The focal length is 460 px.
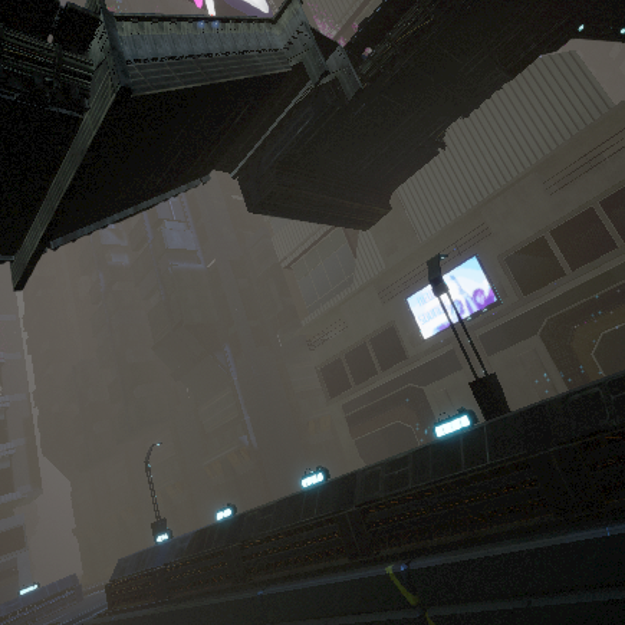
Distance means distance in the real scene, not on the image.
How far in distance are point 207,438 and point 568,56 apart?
40501 mm

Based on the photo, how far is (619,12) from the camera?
9906 mm

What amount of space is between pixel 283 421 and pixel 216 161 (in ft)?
95.0

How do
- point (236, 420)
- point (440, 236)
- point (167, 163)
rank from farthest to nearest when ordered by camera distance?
point (236, 420) > point (440, 236) > point (167, 163)

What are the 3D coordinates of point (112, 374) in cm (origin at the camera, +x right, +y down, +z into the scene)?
(-2184, 664, 5377)

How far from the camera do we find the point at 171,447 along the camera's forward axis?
49.5 m

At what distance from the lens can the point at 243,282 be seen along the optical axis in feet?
143

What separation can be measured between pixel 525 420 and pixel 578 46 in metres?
65.6

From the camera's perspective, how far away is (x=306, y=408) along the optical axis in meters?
40.6

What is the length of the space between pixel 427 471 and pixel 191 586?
1238 cm

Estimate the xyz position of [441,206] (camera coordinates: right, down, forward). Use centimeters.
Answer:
(771, -633, 2629)

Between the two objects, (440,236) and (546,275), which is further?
(440,236)

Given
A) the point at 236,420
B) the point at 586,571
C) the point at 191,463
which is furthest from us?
the point at 191,463

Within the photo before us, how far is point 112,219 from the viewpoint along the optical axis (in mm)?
11116

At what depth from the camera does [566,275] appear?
21.4 m

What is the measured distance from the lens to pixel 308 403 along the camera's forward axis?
41.0m

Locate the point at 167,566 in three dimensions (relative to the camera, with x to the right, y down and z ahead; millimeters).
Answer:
(-5726, 10164, 19859)

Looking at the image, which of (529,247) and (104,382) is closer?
(529,247)

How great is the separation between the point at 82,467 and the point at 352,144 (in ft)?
189

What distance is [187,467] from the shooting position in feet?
156

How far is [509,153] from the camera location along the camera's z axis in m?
23.2

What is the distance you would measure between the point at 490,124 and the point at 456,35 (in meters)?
14.4

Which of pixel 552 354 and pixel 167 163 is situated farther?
pixel 552 354
